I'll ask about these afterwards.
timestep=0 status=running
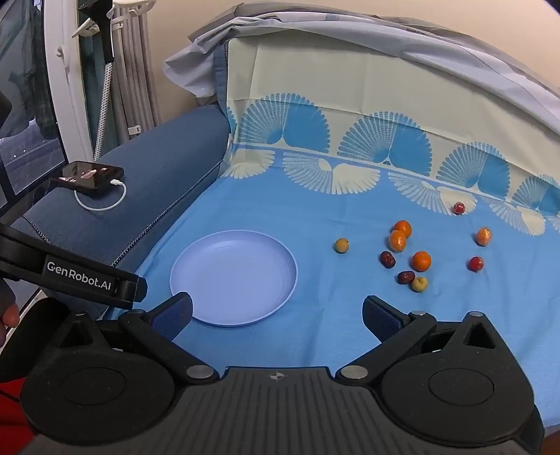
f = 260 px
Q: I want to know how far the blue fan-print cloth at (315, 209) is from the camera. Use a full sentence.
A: From the lens, the blue fan-print cloth at (315, 209) is about 57.1 centimeters away.
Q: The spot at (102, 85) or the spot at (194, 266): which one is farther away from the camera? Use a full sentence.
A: Of the pair the spot at (102, 85) and the spot at (194, 266), the one farther out is the spot at (102, 85).
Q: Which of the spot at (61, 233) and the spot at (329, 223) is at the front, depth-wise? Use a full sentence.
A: Comparing how far the spot at (61, 233) and the spot at (329, 223) are from the camera, the nearer is the spot at (61, 233).
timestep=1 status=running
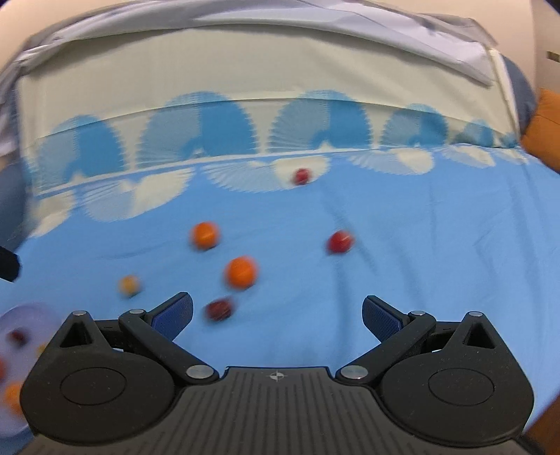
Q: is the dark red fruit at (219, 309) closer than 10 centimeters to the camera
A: No.
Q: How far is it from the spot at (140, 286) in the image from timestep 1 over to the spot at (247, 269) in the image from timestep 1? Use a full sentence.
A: Going straight from the spot at (140, 286) in the image from timestep 1 to the spot at (247, 269) in the image from timestep 1 covers 14.6 centimeters.
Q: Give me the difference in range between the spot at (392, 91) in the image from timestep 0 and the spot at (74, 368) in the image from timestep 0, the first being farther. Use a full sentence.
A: With the spot at (74, 368) in the image from timestep 0 set to zero depth, the spot at (392, 91) in the image from timestep 0 sits at 53.8 centimeters.
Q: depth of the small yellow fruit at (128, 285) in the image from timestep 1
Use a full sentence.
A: The depth of the small yellow fruit at (128, 285) in the image from timestep 1 is 28.5 centimeters.
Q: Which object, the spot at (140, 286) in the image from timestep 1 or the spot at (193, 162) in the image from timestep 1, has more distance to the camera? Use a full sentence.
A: Of the spot at (140, 286) in the image from timestep 1 and the spot at (193, 162) in the image from timestep 1, the one with the larger depth is the spot at (193, 162) in the image from timestep 1.
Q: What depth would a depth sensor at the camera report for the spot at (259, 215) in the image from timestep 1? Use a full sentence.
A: The estimated depth of the spot at (259, 215) in the image from timestep 1 from the camera is 41.0 centimeters.
